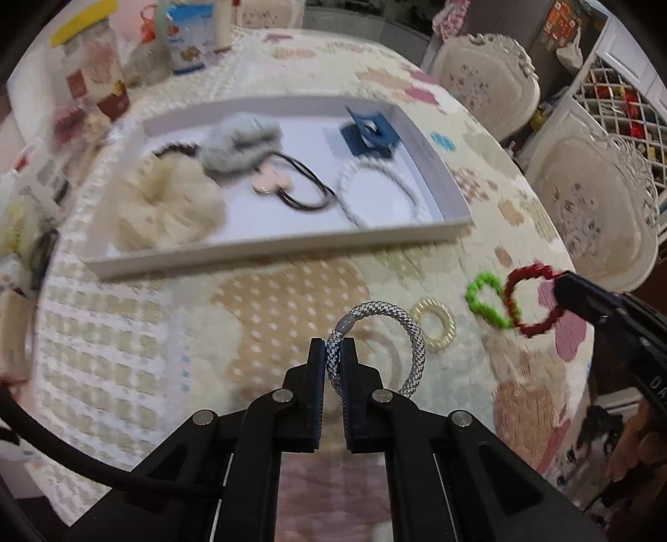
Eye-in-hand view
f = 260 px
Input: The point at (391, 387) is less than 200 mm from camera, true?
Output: yes
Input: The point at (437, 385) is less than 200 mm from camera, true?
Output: yes
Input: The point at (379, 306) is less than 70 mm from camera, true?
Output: no
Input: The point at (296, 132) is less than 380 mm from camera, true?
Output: yes
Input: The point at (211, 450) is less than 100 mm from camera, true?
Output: yes
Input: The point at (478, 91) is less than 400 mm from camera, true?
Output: no
